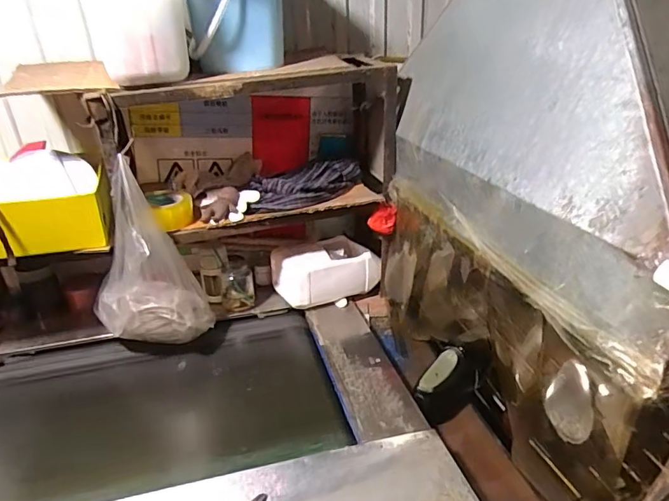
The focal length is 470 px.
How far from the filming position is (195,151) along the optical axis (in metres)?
1.16

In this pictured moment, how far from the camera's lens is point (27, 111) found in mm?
1013

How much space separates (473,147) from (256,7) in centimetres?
50.3

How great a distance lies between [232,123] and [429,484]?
0.93 meters

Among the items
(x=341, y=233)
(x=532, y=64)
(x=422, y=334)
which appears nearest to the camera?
(x=532, y=64)

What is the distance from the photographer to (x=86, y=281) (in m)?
1.24

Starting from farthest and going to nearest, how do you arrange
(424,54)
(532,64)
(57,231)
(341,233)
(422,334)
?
(341,233), (422,334), (424,54), (57,231), (532,64)

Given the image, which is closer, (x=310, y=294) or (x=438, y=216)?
(x=438, y=216)

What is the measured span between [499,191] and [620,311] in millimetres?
254

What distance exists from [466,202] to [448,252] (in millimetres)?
234

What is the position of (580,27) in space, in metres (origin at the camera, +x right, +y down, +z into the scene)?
(0.332, -0.302, 0.629)

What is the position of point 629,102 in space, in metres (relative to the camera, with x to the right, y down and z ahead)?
(0.344, -0.172, 0.543)

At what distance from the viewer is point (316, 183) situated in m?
1.14

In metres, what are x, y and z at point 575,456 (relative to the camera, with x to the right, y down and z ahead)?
(0.471, 0.404, 0.913)

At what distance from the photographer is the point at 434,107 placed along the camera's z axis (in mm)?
955

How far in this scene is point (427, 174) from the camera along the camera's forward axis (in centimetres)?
95.0

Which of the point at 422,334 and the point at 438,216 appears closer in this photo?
the point at 438,216

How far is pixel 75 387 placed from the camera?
39.41 inches

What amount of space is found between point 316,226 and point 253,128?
12.33 inches

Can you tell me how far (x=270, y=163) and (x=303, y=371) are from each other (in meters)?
0.60

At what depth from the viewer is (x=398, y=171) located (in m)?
1.08

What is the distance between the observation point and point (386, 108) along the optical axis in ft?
3.67

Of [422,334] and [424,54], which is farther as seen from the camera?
[422,334]
